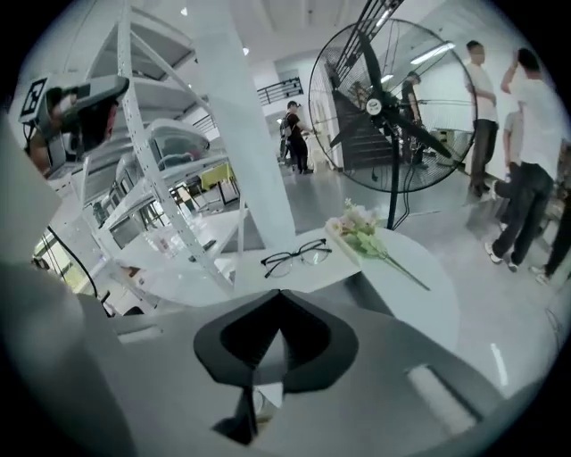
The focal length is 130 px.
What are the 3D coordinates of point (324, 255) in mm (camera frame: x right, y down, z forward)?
(87, 64, 283)

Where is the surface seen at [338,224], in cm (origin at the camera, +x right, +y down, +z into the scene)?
(15.0, -0.5, 35.8)

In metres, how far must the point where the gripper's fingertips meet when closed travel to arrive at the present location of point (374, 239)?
0.297

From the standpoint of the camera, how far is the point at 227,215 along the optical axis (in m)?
1.019

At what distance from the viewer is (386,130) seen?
440 mm

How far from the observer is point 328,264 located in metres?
0.261

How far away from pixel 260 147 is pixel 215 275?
0.680 meters

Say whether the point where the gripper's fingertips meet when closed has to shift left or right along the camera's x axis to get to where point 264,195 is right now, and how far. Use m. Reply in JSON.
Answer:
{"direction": "left", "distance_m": 0.112}

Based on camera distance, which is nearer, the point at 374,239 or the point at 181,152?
the point at 374,239

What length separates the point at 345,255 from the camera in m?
0.269

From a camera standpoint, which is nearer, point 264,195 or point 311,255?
point 311,255

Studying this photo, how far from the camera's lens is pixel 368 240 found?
297 millimetres

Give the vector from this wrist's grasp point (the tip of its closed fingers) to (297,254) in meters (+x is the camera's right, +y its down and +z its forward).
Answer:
(0.036, 0.012, 0.192)

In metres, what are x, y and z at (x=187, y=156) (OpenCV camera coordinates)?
(-0.400, -0.288, 0.452)

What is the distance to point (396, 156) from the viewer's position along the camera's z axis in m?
0.497

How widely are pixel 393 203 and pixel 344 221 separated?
500 millimetres

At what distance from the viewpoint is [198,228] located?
0.975 meters

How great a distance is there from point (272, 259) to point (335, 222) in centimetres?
20.1

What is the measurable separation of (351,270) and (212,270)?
546mm

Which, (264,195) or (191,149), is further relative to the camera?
(264,195)

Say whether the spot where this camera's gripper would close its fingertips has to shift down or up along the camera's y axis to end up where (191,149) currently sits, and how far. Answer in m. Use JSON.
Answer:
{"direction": "up", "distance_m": 0.396}

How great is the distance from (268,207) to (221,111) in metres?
0.606

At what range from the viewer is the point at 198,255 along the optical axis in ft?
1.539

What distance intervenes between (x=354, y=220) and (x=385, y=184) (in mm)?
462

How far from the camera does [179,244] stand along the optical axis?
0.809 meters

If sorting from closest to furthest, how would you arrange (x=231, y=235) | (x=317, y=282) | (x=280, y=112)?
(x=317, y=282)
(x=231, y=235)
(x=280, y=112)

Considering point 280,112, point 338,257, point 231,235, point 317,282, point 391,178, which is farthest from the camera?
point 280,112
